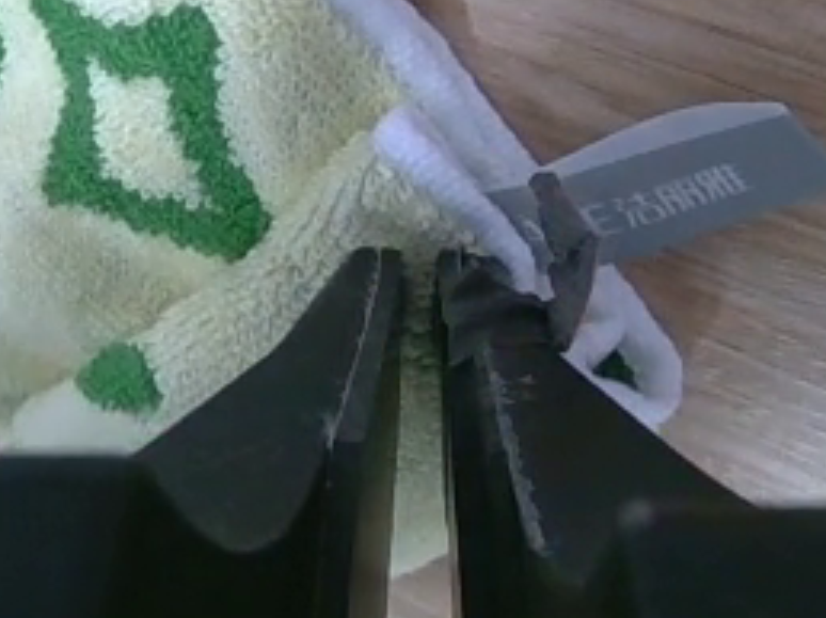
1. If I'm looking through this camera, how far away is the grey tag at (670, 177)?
5.3 inches
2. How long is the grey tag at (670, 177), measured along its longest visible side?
1.1 inches
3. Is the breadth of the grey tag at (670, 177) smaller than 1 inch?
Yes
